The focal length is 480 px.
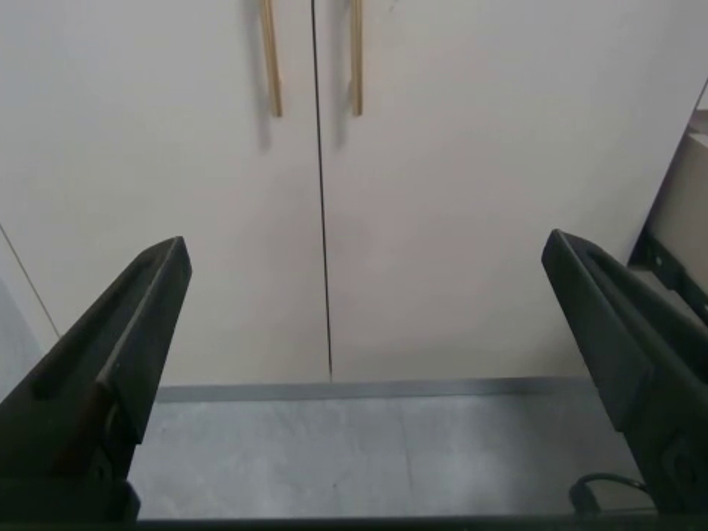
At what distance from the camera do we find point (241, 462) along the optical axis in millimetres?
785

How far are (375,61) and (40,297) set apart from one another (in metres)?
0.55

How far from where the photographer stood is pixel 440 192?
587 mm

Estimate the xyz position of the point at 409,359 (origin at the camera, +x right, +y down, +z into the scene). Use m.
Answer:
(0.089, 0.152, 0.768)

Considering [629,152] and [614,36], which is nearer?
[614,36]

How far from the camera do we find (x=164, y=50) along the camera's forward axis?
47.1 centimetres

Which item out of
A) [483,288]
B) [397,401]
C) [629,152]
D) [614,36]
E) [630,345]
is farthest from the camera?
[397,401]

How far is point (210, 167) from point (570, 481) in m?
0.72

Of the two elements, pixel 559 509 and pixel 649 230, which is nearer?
pixel 649 230

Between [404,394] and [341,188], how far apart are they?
460mm

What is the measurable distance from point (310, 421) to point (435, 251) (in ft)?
1.34

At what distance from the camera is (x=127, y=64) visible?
47.6cm

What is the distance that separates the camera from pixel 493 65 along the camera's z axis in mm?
501

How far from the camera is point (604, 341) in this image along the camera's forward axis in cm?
10.3

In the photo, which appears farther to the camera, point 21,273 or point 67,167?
point 21,273

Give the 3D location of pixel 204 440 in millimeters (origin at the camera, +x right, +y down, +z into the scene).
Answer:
(-262, 308, 816)

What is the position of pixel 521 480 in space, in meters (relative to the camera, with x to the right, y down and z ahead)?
(0.268, 0.345, 0.761)

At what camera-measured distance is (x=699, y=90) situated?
0.53 m

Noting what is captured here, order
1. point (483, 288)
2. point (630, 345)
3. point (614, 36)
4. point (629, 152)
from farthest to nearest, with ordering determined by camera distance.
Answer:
point (483, 288)
point (629, 152)
point (614, 36)
point (630, 345)

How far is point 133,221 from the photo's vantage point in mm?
585

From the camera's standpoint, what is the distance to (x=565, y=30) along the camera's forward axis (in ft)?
1.59

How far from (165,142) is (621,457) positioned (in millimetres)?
844

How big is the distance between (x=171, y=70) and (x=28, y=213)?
26.8cm
